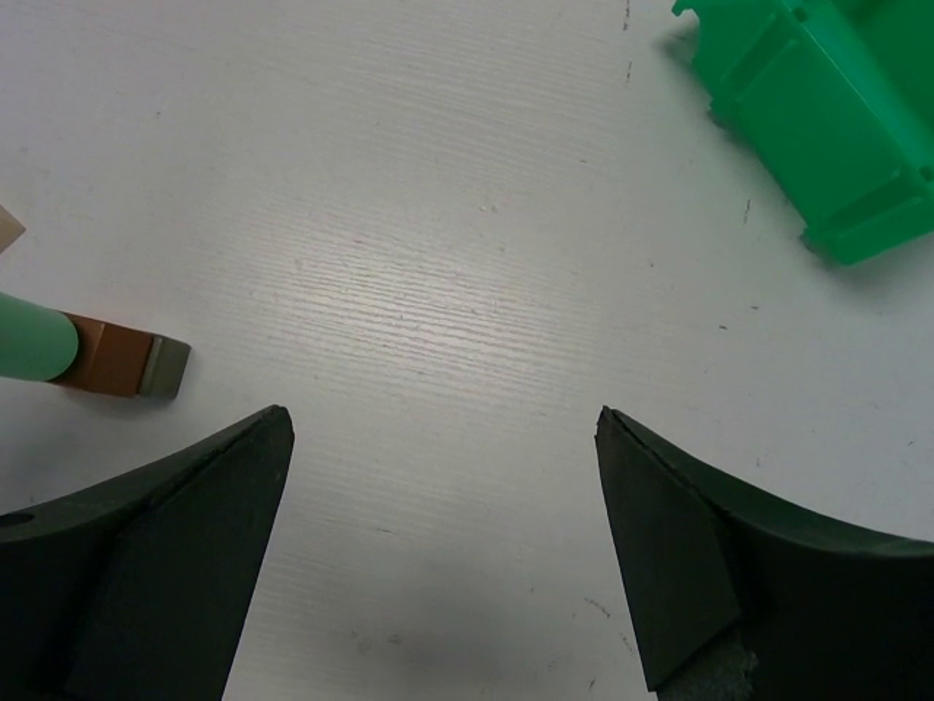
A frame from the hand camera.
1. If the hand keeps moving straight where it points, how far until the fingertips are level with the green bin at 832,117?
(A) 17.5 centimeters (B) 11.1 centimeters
(A) 17.5 centimeters
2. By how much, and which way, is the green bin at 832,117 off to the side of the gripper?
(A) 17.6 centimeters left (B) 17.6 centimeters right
(B) 17.6 centimeters right
